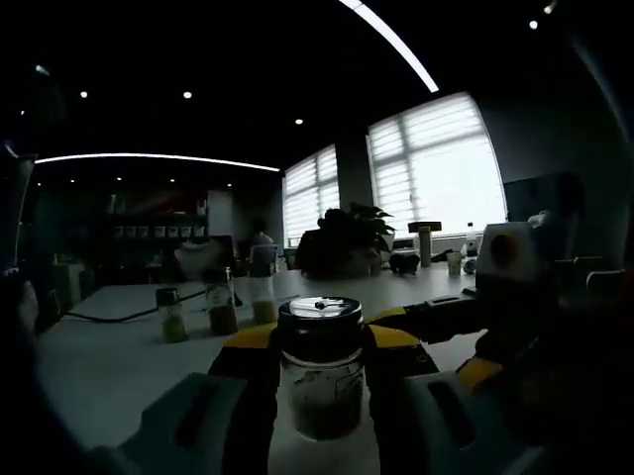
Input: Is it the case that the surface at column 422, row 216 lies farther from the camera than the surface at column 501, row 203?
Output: Yes.
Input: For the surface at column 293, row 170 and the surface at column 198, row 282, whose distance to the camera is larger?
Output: surface at column 293, row 170
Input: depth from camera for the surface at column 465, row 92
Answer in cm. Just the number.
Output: 168
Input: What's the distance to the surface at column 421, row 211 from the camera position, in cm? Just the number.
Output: 233
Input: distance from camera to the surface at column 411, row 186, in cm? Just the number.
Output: 242
